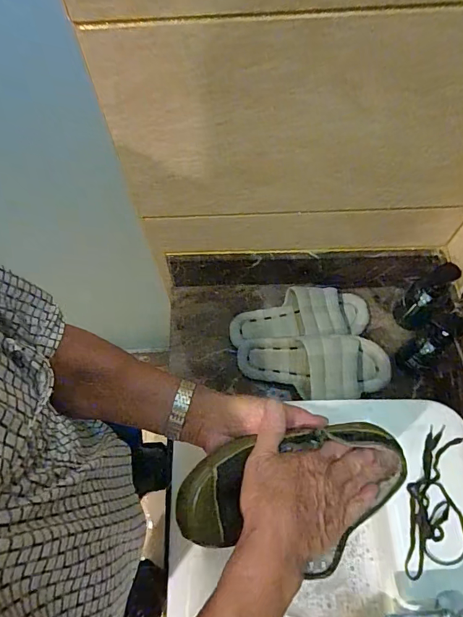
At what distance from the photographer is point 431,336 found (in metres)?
0.708

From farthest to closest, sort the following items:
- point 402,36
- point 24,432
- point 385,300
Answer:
point 385,300 > point 402,36 > point 24,432

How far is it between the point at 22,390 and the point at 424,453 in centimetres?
56.9

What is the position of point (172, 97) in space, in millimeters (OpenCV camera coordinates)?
(-74, -264, 517)

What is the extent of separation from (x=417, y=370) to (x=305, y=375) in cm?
21.1

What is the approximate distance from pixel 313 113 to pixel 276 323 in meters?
0.414

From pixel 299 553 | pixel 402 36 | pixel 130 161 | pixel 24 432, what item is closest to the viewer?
pixel 24 432

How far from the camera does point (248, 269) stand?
2.795 ft

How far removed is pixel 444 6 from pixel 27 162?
0.611m

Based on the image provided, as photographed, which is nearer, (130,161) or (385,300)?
(130,161)

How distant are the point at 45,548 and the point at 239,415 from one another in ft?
0.727

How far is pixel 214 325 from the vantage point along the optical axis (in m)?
0.842

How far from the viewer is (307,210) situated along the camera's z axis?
710 millimetres

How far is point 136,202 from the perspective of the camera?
0.690 metres

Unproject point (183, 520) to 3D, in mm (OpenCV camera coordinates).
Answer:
(-48, 211, 406)

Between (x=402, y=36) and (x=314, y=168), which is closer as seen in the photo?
(x=402, y=36)

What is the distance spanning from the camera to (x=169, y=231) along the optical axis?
0.751 metres

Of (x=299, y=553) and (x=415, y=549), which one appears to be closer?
(x=299, y=553)

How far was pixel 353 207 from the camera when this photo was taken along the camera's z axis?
0.707m

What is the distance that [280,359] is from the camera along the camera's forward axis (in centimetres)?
76.8

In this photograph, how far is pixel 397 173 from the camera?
2.094ft

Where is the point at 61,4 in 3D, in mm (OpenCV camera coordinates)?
(-165, -296, 399)
